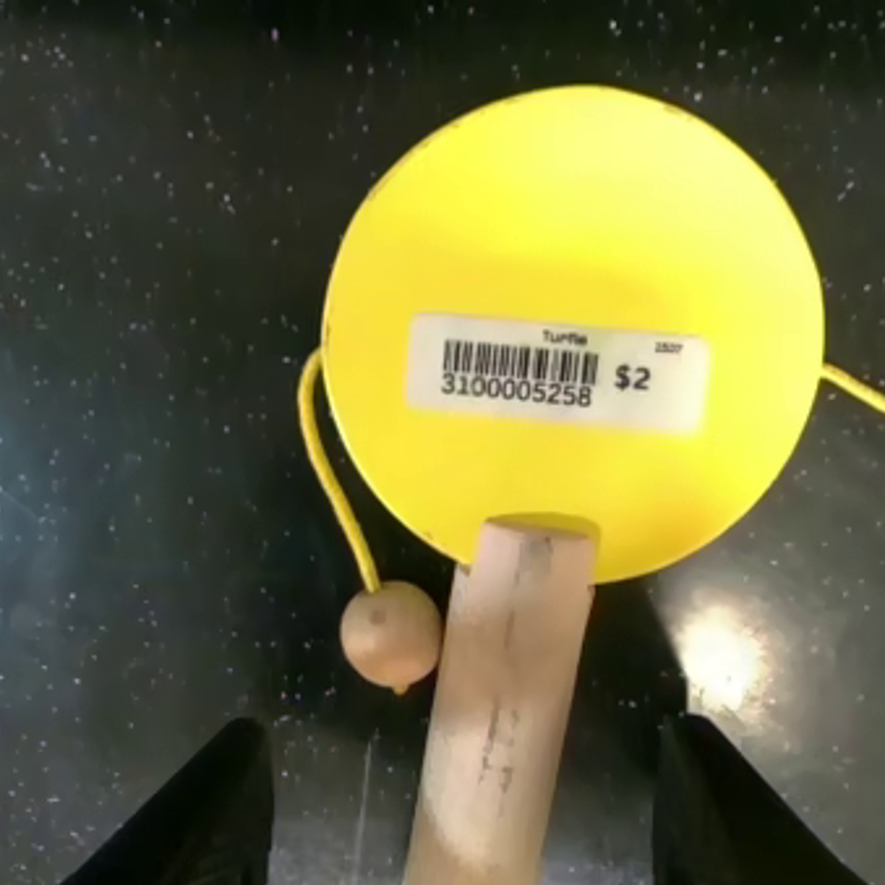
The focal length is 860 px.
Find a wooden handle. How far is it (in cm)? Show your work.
Position in the image: (492, 719)
Endpoints: (429, 725), (560, 747)
Apparent size = √((560 − 429)² + (747 − 725)²) = 133 px
Actual size ≈ 1.4 cm
Distance = focal length × actual size ÷ apparent size = 860 × 1.4 ÷ 133 = 9.1 cm
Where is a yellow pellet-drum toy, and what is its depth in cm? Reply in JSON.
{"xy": [573, 330], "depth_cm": 8.3}
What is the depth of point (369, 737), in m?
0.106
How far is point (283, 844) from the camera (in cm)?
11.0
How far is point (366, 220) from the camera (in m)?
0.081
